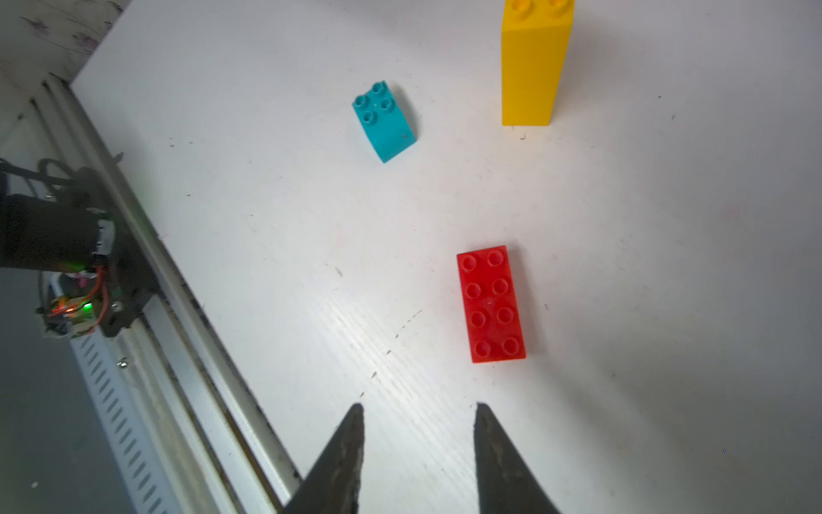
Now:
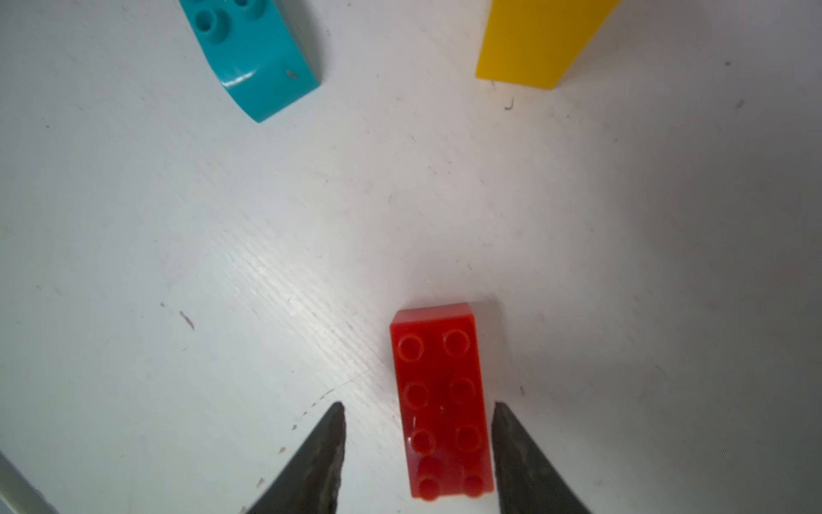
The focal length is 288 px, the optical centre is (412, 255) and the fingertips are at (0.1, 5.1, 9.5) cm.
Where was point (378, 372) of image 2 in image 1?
[448, 298]
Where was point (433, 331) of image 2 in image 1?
[481, 254]
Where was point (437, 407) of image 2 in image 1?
[486, 297]
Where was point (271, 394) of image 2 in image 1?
[383, 315]
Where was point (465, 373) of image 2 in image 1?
[501, 276]
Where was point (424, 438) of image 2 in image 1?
[478, 316]
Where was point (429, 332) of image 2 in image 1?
[479, 255]
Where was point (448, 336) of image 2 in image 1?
[490, 254]
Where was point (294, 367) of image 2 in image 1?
[398, 297]
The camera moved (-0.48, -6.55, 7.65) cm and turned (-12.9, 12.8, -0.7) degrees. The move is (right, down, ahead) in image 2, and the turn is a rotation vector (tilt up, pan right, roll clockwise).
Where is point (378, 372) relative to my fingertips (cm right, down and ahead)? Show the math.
Same point in image 1: (448, 298)
Lens distortion: small
With the camera's turn undone = (448, 298) rotated by (12.9, -12.8, 0.7) degrees = (383, 233)
Shift in y = 233 - 372 = -139 px
Pixels from centre = 233 - 255 = -22 px
Depth = (focal length * move down - pixels from centre * move ahead) / shift = (288 * (-6.55) - (-22) * 7.65) / (-139) = (-1886.4 - (-168.3)) / (-139) = -1718.1 / (-139) = 12.4 cm
Right of the camera ~ -1.5 cm
Down from the camera ~ 4.7 cm
Offset = (right, down, depth) - fingertips = (-1.5, 4.7, 12.4) - (0.1, 5.1, 9.5) = (-1.6, -0.4, 2.9) cm
Between the fingers? no
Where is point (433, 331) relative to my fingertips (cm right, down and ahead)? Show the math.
Same point in image 1: (481, 254)
Lens distortion: small
With the camera's turn undone = (481, 254) rotated by (12.9, -12.8, 0.7) degrees = (416, 189)
Shift in y = 189 - 331 = -142 px
Pixels from centre = 189 - 255 = -66 px
Depth = (focal length * move down - pixels from centre * move ahead) / shift = (288 * (-6.55) - (-66) * 7.65) / (-142) = (-1886.4 - (-504.9)) / (-142) = -1381.5 / (-142) = 9.7 cm
Right of the camera ~ 0.7 cm
Down from the camera ~ 2.4 cm
Offset = (right, down, depth) - fingertips = (0.7, 2.4, 9.7) - (0.1, 5.1, 9.5) = (0.6, -2.7, 0.2) cm
Between the fingers? no
